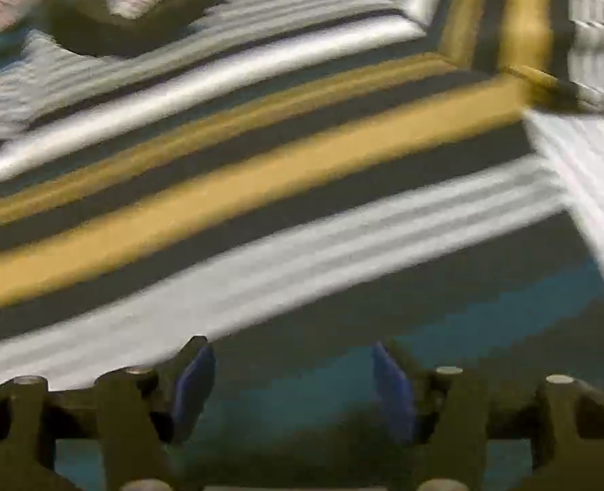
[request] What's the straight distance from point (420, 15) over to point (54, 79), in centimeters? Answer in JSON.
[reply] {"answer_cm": 26.9}
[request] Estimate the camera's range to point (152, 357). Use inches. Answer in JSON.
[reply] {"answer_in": 10.4}
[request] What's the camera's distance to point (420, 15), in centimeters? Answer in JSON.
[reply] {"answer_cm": 34.1}
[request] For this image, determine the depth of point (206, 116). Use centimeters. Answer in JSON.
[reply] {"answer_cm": 31.6}
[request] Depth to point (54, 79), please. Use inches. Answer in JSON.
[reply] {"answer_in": 12.7}
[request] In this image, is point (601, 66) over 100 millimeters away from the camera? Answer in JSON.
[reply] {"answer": true}
